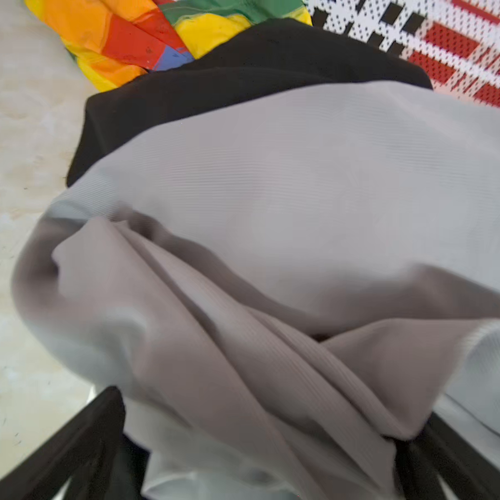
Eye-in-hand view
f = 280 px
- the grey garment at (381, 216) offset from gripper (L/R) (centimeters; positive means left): -5
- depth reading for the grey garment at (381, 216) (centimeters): 11
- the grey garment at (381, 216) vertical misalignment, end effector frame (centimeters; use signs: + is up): 5
